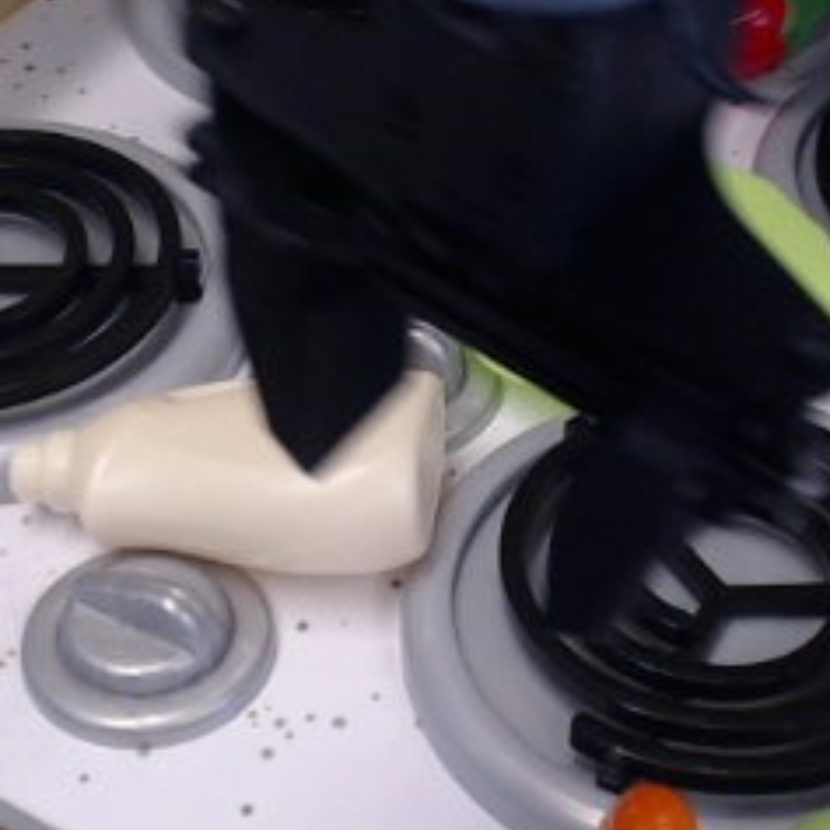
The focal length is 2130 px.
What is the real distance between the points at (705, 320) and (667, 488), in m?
0.02
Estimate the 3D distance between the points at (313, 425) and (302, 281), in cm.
3.3
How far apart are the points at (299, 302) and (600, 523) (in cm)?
5.3
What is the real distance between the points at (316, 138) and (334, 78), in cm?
1.2
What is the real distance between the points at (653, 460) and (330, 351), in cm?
6.6
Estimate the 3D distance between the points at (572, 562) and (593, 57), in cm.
8.1
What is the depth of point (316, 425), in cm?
32.2
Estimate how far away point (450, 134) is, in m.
0.26
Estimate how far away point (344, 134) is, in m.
0.28
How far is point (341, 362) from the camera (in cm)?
31.8
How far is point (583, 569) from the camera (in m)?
0.29
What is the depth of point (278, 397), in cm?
31.3
